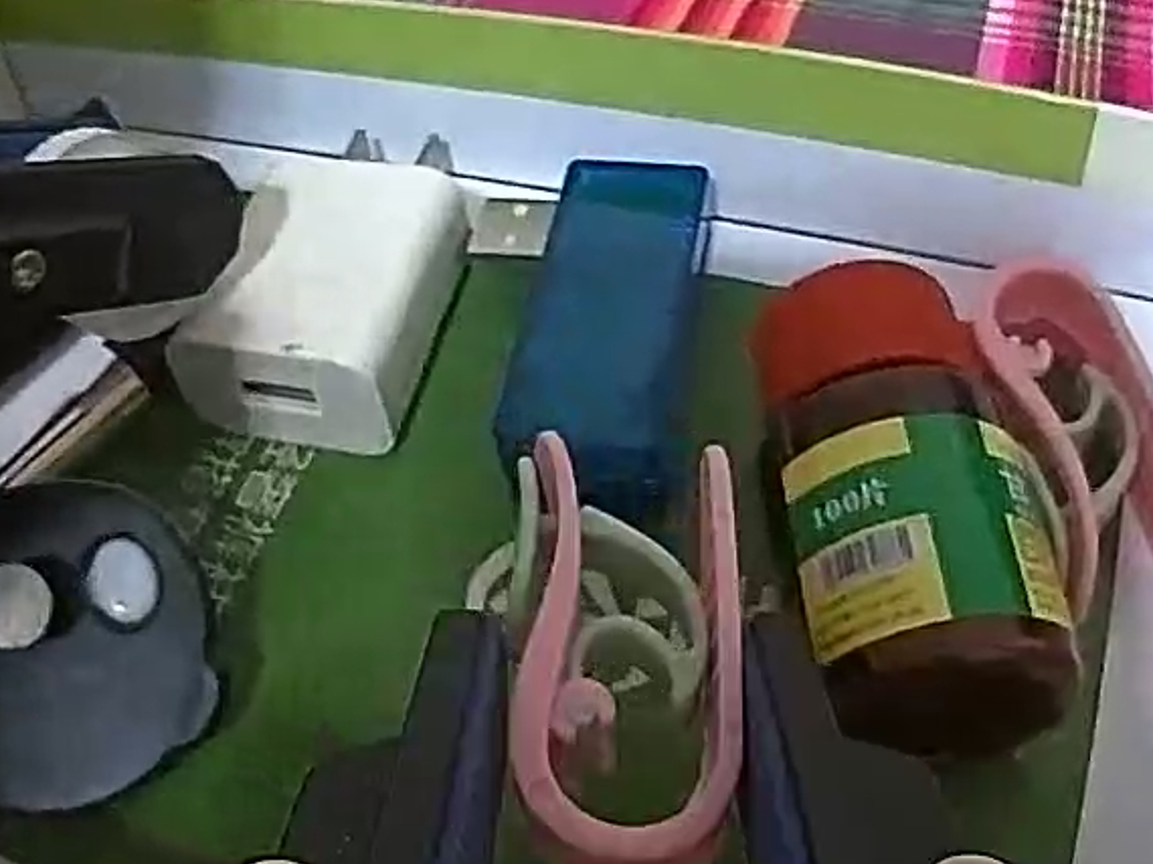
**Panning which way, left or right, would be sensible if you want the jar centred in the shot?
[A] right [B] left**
[A] right

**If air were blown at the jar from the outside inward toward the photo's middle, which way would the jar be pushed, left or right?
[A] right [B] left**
[B] left

